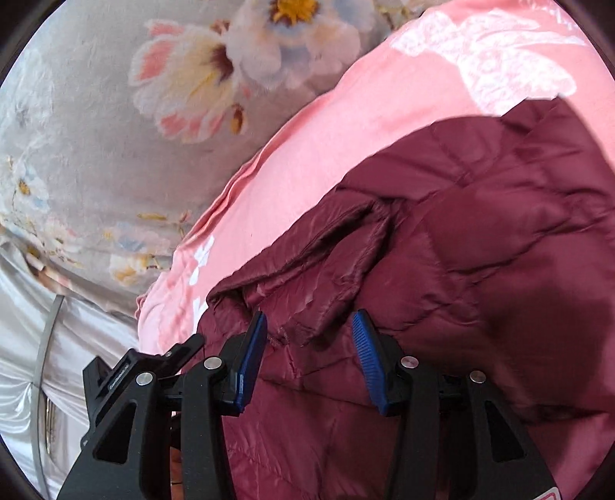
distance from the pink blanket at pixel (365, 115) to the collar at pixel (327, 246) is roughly 15.7 cm
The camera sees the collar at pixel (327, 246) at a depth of 16.4 cm.
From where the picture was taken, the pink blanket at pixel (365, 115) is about 21.3 cm away.
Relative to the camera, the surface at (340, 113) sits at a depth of 24.5 cm.
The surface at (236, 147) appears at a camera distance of 34.5 cm.
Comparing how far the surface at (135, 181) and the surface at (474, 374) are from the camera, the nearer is the surface at (474, 374).
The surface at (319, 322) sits 12.9 cm from the camera.
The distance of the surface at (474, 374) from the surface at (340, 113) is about 28.2 cm.
